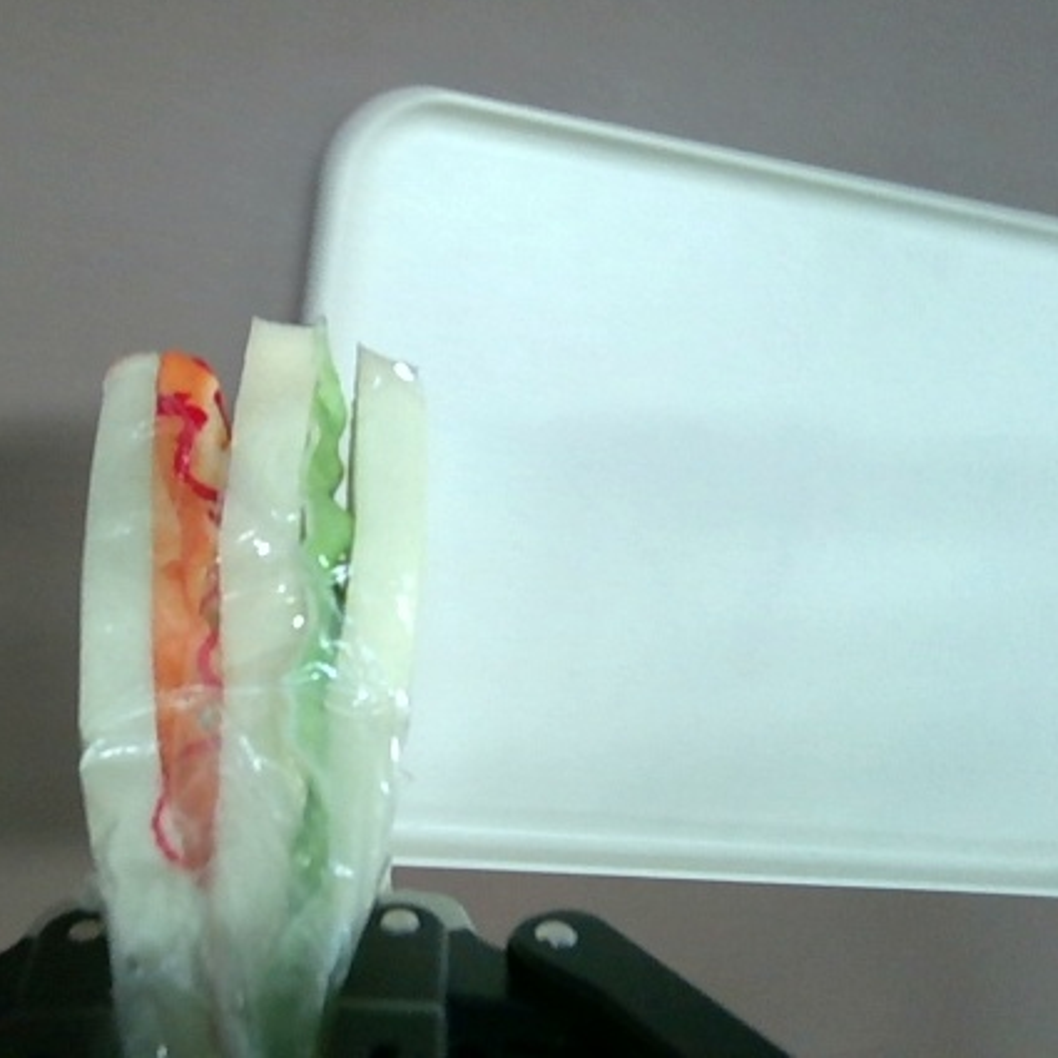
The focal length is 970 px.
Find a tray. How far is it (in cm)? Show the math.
Pixel: (805, 546)
Endpoints: (728, 876), (762, 160)
Size in pixels = sqrt((762 - 728)**2 + (876 - 160)**2) = 717 px
Actual size ~ 27.6 cm
Distance from the camera = focal length * actual size / size in pixels = 970 * 27.6 / 717 = 37.3 cm
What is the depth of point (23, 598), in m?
0.327
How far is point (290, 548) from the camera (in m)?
0.120
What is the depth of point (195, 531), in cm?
12.0
